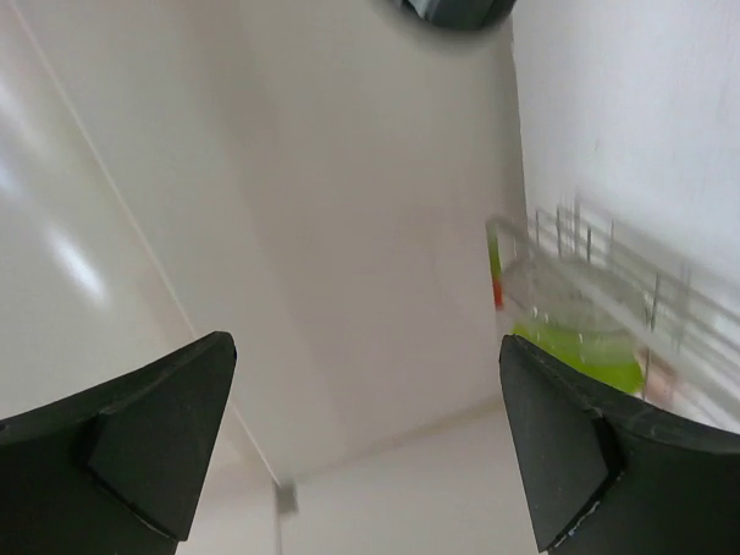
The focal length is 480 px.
### How far must the fingertips go to be at the dish rack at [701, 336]? Answer in a sentence.
The separation between the fingertips and the dish rack measures 43.0 cm.

